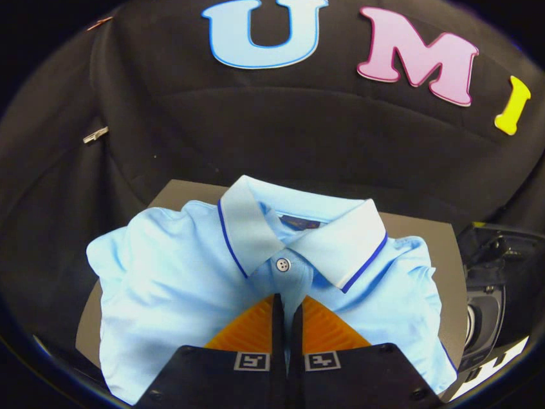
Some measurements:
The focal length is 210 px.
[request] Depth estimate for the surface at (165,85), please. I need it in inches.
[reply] 20 inches
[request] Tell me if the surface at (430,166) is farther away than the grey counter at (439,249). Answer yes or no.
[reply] yes
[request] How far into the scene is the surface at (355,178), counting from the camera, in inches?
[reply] 26 inches
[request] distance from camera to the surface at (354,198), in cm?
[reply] 74 centimeters
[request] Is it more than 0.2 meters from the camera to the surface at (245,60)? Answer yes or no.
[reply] yes
